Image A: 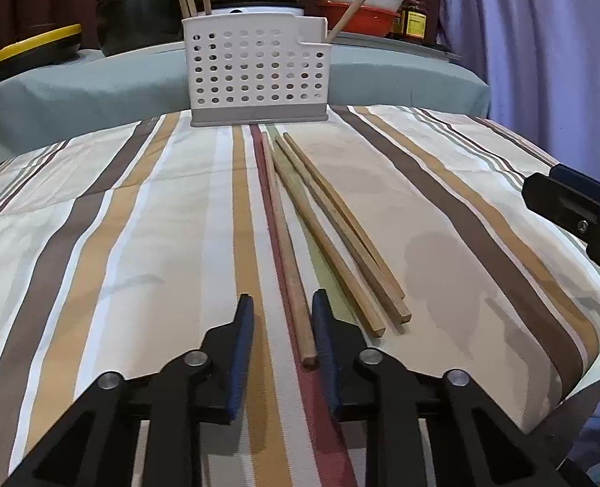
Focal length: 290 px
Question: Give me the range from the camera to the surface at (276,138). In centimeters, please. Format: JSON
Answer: {"answer_cm": 30.3}

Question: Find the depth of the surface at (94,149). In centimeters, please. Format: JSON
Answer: {"answer_cm": 29.3}

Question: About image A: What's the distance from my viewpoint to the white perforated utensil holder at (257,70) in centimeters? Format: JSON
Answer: {"answer_cm": 30.5}

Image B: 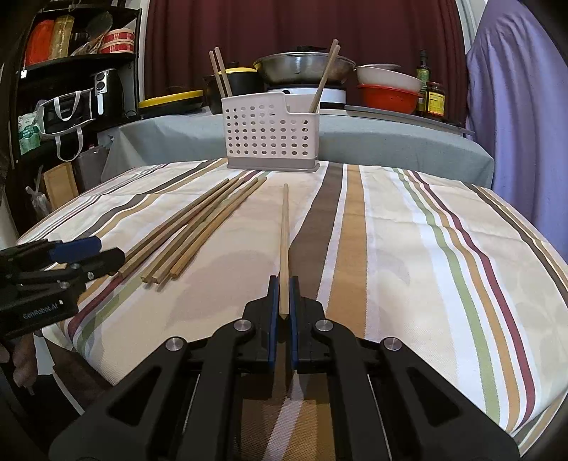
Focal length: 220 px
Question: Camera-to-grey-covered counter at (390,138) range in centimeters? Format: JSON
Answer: {"answer_cm": 44.5}

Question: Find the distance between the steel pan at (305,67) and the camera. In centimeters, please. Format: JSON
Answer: {"answer_cm": 47.1}

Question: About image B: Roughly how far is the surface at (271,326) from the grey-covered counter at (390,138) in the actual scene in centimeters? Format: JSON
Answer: {"answer_cm": 51.5}

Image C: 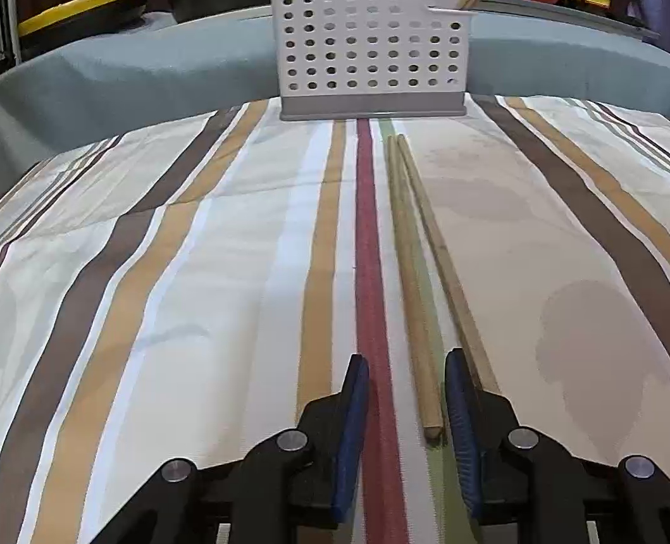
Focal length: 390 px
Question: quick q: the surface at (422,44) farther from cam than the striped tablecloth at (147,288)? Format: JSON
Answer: {"answer": true}

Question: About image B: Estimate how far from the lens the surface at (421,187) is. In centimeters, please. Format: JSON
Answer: {"answer_cm": 31.8}

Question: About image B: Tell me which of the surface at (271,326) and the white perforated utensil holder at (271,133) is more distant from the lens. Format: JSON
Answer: {"answer": "white perforated utensil holder at (271,133)"}

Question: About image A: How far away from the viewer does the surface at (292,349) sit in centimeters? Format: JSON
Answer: {"answer_cm": 11.9}

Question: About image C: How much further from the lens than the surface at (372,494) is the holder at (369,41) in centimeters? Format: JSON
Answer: {"answer_cm": 20.6}

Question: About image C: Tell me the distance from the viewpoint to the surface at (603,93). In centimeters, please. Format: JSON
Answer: {"answer_cm": 44.3}

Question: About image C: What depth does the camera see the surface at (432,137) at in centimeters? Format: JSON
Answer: {"answer_cm": 29.8}

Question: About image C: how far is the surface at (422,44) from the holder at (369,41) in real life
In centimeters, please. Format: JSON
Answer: {"answer_cm": 4.8}

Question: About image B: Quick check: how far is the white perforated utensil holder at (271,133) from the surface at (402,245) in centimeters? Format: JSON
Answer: {"answer_cm": 29.4}

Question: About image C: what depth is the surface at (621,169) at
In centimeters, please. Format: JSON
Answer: {"answer_cm": 24.4}

